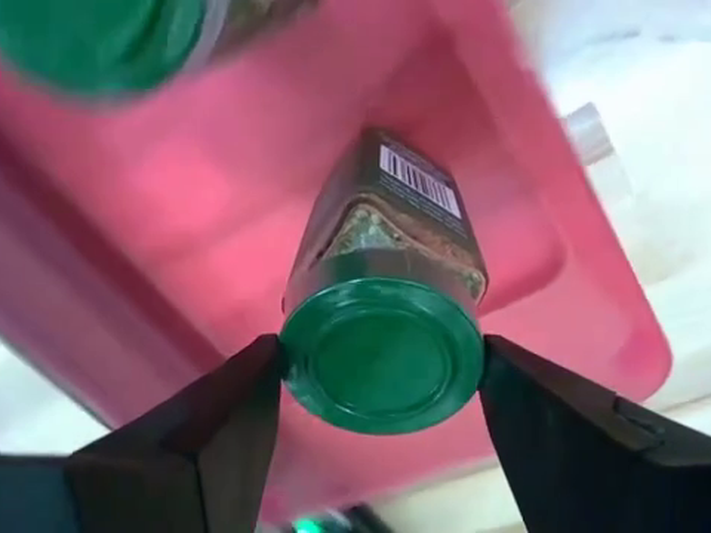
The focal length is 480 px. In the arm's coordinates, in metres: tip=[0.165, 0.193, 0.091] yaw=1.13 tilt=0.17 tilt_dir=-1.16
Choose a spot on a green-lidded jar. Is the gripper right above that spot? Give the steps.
Green-lidded jar: at (381, 335)
Going straight down, the gripper lands at: (381, 354)
Offset right in the image ≈ 0.001 m
Offset up in the image ≈ 0.010 m
Image right, in the arm's axes = (cos(yaw), sin(yaw)) = (cos(1.13), sin(1.13)) = (0.427, 0.904)
Image up, in the arm's axes = (-sin(yaw), cos(yaw)) = (-0.904, 0.427)
Move = offset right · image right + offset up · image up = 0.001 · (0.427, 0.904) + 0.010 · (-0.904, 0.427) = (-0.009, 0.005) m
New position = tip + move = (0.165, 0.193) + (-0.009, 0.005) = (0.156, 0.198) m
Length of the move = √((-0.009)² + 0.005²) = 0.010 m
Lined up (within 0.02 m)? 0.010 < 0.02, so yes
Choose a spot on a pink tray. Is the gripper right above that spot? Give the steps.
Pink tray: at (187, 168)
Going straight down, the gripper lands at: (381, 354)
Offset right in the image ≈ -0.083 m
Offset up in the image ≈ 0.015 m
Image right, in the arm's axes = (cos(yaw), sin(yaw)) = (cos(1.13), sin(1.13)) = (0.427, 0.904)
Image up, in the arm's axes = (-sin(yaw), cos(yaw)) = (-0.904, 0.427)
Move = offset right · image right + offset up · image up = -0.083 · (0.427, 0.904) + 0.015 · (-0.904, 0.427) = (-0.049, -0.069) m
New position = tip + move = (0.165, 0.193) + (-0.049, -0.069) = (0.116, 0.124) m
Length of the move = √((-0.049)² + (-0.069)²) = 0.085 m
Lined up (within 0.02 m)? 0.085 ≥ 0.02, so no
